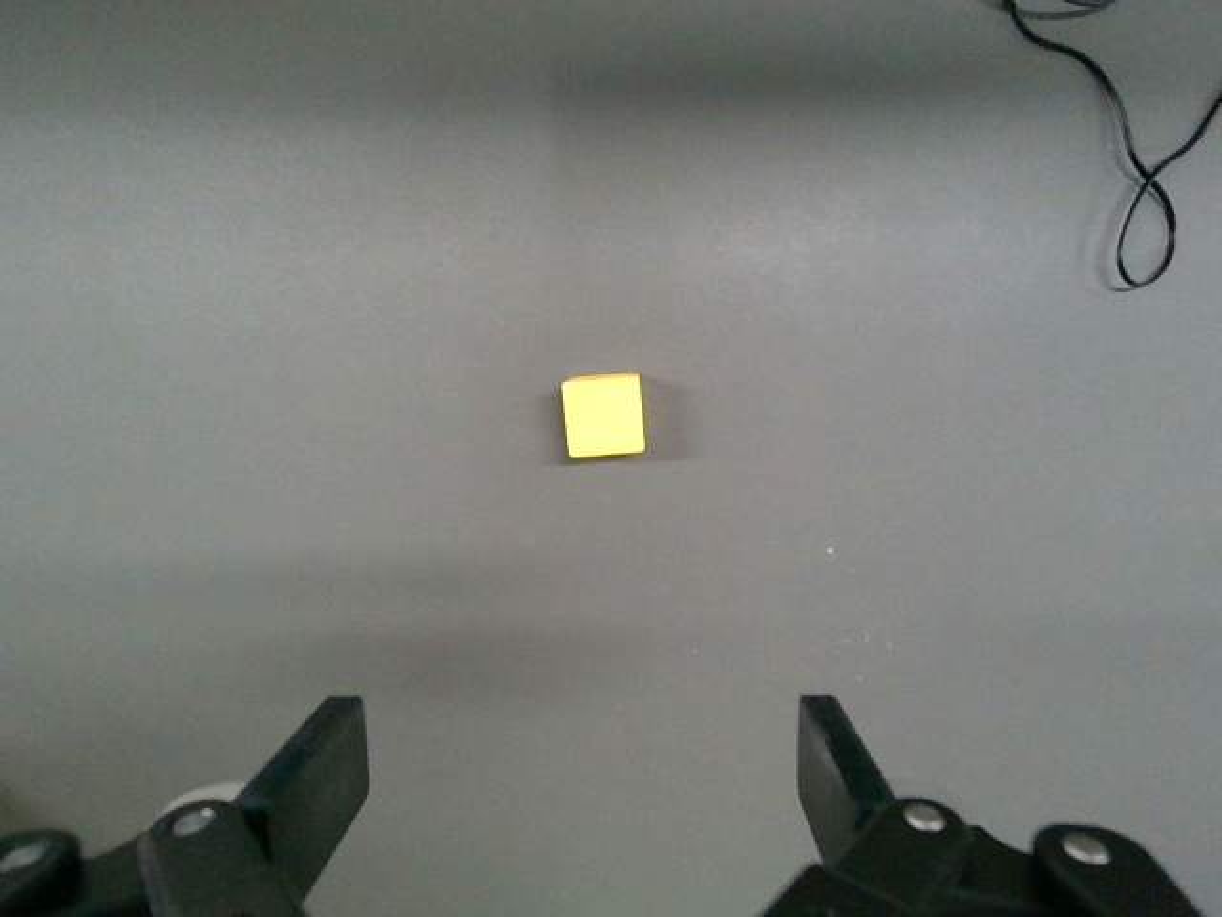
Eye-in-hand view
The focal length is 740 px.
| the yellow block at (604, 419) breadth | 4.9 cm. |
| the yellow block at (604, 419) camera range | 47.7 cm. |
